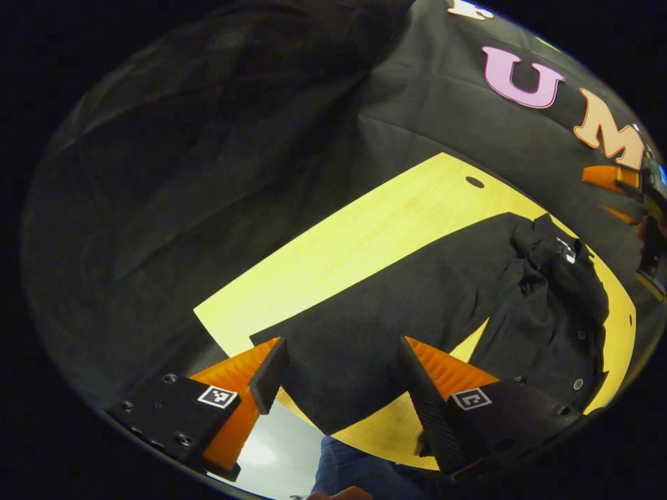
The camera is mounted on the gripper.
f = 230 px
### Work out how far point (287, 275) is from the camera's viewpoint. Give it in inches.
8.6in.

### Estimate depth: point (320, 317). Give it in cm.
18.8cm.

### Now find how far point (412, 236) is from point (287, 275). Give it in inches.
6.5in.

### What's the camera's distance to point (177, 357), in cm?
53.0cm.

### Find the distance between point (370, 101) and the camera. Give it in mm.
691mm.

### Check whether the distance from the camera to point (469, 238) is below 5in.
No.

